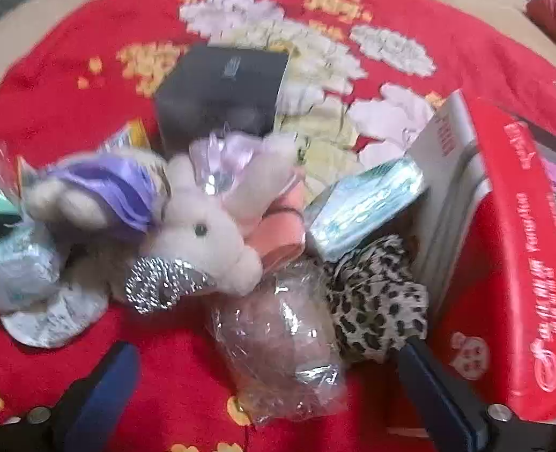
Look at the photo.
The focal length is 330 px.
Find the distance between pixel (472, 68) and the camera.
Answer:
356 mm, roughly.
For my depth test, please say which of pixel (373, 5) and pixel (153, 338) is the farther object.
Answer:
Pixel (373, 5) is further away.
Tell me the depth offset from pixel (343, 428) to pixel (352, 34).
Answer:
214 mm behind.
